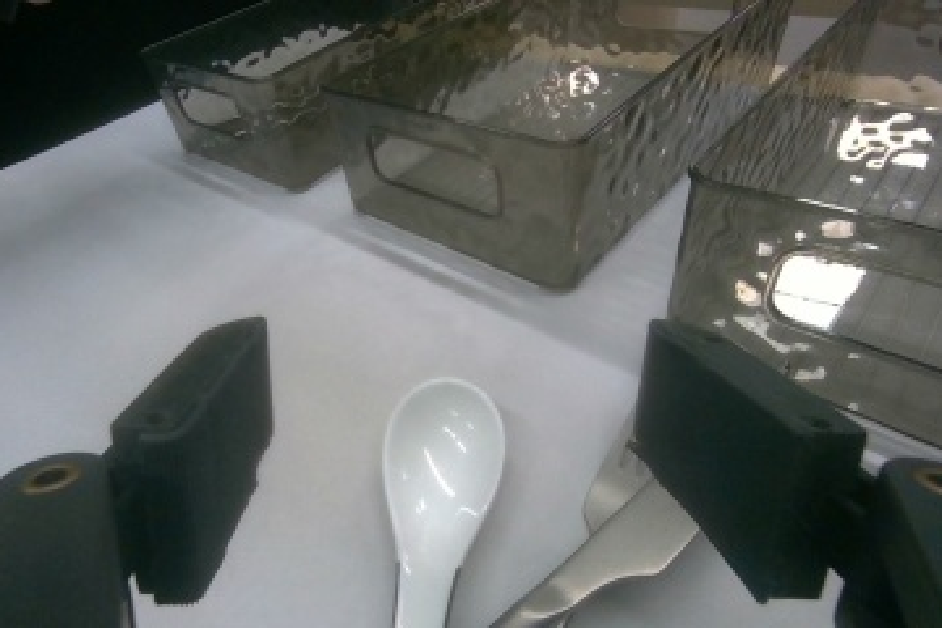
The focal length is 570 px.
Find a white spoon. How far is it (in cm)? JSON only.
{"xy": [443, 443], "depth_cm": 21.4}
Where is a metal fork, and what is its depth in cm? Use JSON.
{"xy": [645, 529], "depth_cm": 16.7}
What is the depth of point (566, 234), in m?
0.24
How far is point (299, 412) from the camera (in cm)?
23.9
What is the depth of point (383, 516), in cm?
19.9
